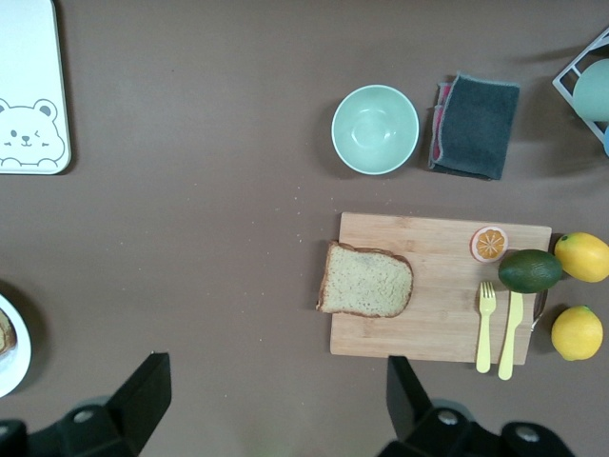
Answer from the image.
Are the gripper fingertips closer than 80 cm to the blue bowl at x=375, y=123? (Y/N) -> Y
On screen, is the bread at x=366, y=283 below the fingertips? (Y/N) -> N
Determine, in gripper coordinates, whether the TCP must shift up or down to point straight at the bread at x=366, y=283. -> Down
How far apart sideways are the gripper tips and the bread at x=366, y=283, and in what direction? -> Right: 11 cm
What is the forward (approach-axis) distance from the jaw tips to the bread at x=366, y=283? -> ~40 cm
